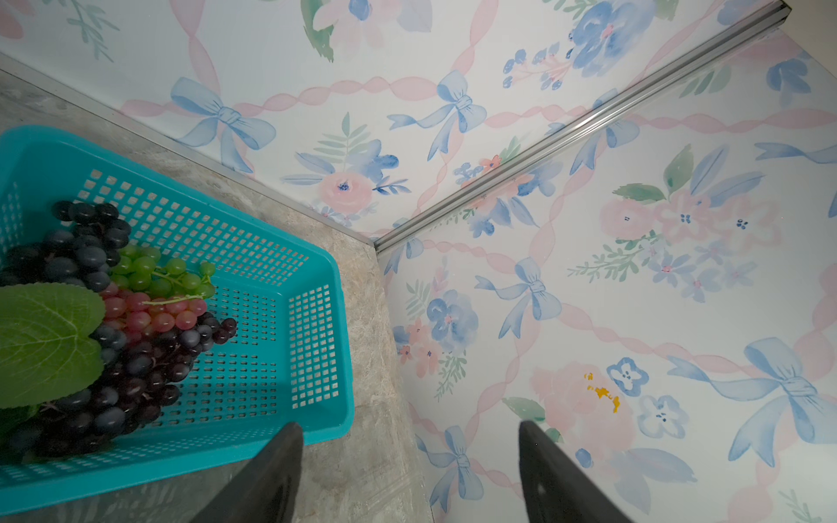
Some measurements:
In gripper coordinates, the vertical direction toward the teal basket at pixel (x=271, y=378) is down.
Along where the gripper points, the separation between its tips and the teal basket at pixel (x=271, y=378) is 25.7 centimeters.
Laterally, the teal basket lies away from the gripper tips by 20.9 centimeters left.
